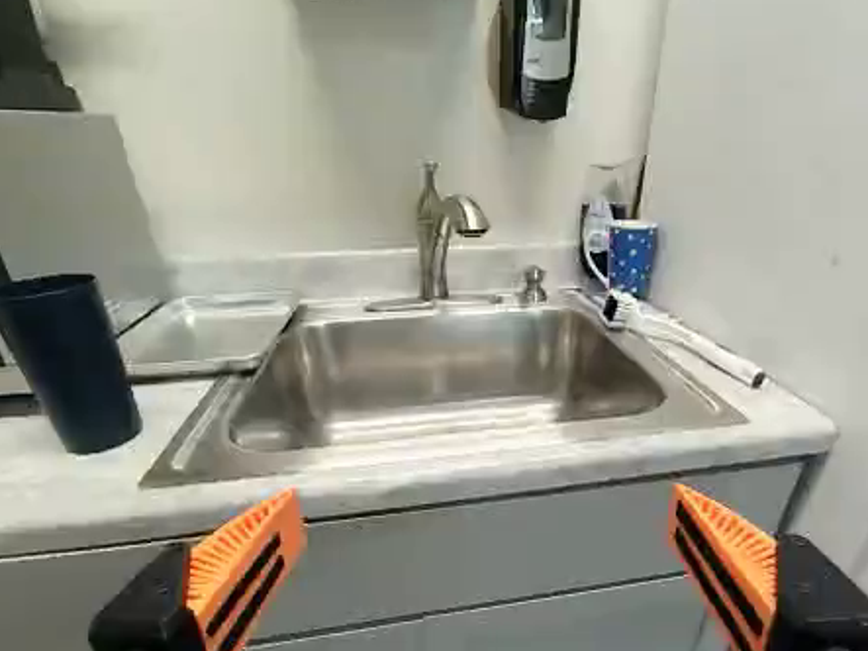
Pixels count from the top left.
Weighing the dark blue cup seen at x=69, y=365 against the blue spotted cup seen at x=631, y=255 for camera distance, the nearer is the dark blue cup.
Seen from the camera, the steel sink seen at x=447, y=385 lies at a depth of 83.1 cm.
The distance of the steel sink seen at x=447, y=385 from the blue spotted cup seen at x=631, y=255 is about 38.6 cm.
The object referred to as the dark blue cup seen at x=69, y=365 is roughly 17.4 cm long.
